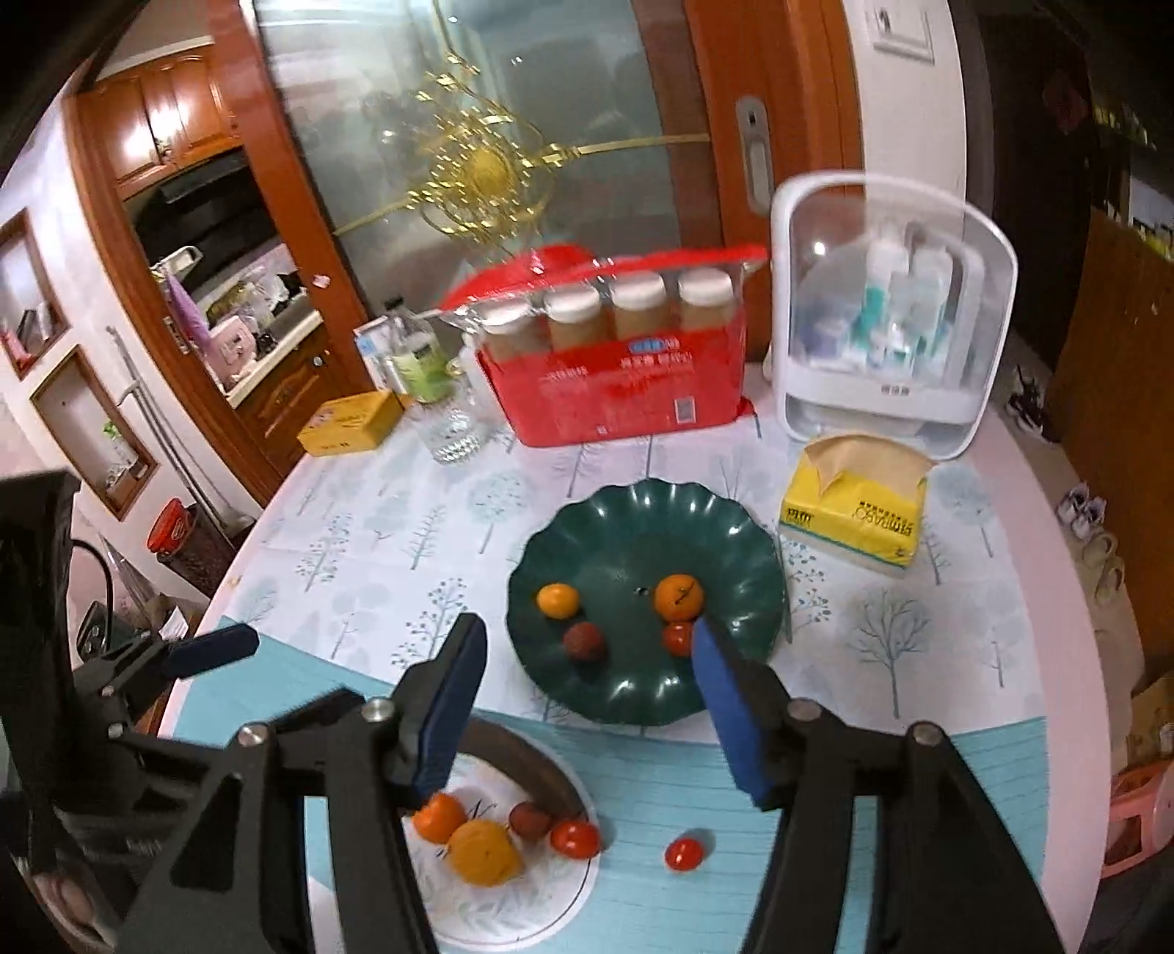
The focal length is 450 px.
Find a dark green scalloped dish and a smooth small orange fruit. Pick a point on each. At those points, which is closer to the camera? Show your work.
Dark green scalloped dish: pixel (613, 544), depth ≈ 43.5 cm
Smooth small orange fruit: pixel (679, 597), depth ≈ 34.5 cm
Comparison: 34.5 < 43.5
Closer to the camera: smooth small orange fruit
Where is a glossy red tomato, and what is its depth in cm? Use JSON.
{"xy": [679, 634], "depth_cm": 33.8}
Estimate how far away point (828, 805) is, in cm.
5.1
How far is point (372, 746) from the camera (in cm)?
6.3
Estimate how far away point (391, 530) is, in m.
0.53
